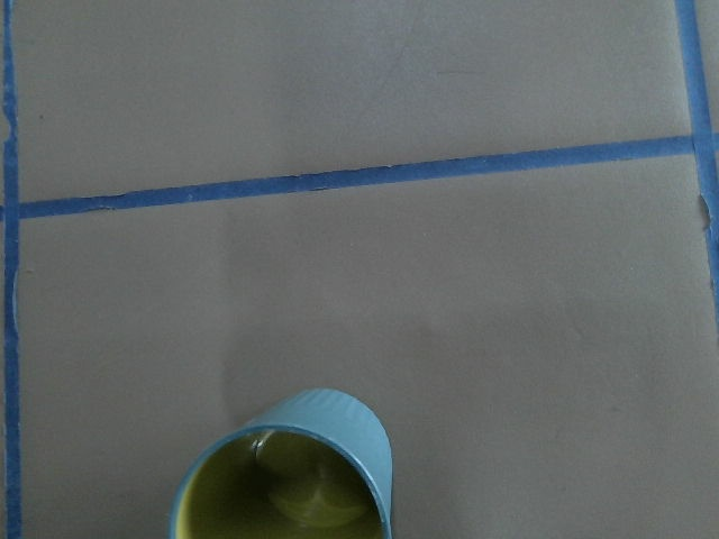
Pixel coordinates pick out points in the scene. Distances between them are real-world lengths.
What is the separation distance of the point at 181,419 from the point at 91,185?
14.9 centimetres

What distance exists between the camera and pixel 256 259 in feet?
0.984

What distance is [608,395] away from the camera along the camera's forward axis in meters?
0.277

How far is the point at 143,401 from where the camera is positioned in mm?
300

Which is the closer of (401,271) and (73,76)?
(401,271)

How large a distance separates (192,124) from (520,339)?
227mm

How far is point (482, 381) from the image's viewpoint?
11.15 inches

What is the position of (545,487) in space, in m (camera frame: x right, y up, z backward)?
(0.098, -0.117, -0.276)

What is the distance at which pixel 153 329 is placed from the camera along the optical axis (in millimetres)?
302

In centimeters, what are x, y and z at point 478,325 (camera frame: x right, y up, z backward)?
(6.4, -3.2, -28.6)

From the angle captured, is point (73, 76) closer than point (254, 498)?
No

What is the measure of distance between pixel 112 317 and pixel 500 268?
22.5 cm

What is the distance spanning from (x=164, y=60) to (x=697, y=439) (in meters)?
0.368

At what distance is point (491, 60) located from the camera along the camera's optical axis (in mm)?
296

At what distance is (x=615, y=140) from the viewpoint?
28.6 cm

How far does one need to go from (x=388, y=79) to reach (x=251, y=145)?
0.089 m

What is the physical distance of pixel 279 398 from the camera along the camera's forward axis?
0.960 ft

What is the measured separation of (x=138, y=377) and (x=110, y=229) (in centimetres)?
8.9

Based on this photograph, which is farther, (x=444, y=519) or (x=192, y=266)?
(x=192, y=266)

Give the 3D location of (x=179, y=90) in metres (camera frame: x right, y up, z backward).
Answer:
(-0.109, 0.107, -0.312)

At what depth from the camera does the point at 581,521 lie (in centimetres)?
27.3
